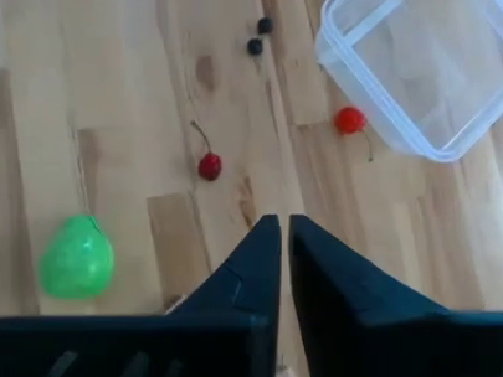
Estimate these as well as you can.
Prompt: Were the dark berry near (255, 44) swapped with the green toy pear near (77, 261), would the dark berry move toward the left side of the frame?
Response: yes

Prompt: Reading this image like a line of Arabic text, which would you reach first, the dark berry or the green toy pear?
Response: the dark berry

